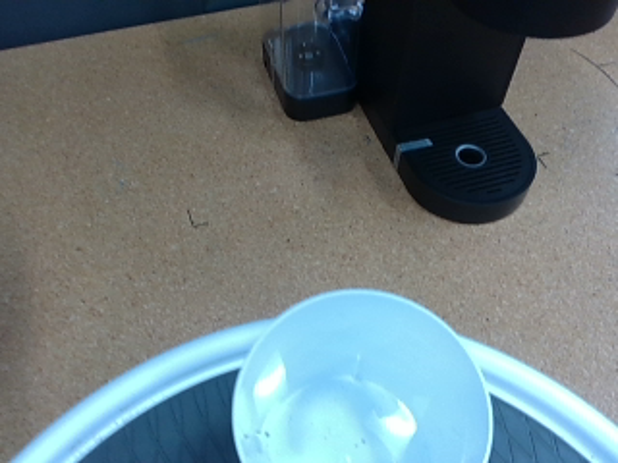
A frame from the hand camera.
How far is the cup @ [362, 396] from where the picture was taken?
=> 23.6 cm, roughly.
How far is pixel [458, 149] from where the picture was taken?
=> 54.9 cm, roughly.
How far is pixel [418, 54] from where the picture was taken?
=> 49.5 cm, roughly.
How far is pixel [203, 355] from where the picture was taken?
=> 25.0 cm, roughly.
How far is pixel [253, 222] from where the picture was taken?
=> 52.7 cm, roughly.
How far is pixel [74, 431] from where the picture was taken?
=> 23.0 cm, roughly.
